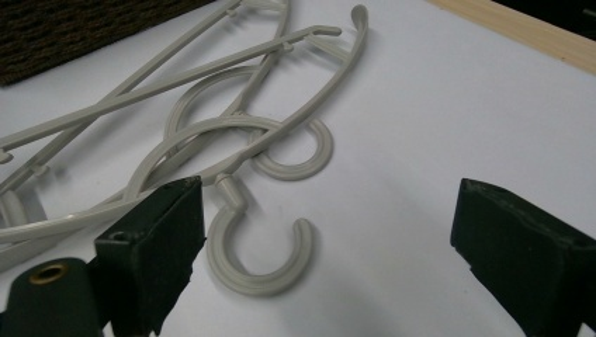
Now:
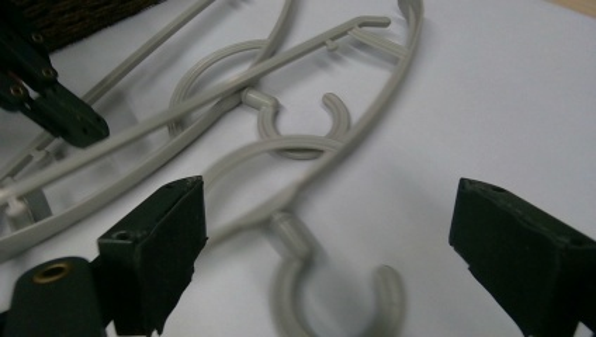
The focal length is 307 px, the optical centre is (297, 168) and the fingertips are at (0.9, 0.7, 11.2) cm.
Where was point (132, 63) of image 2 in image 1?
[133, 83]
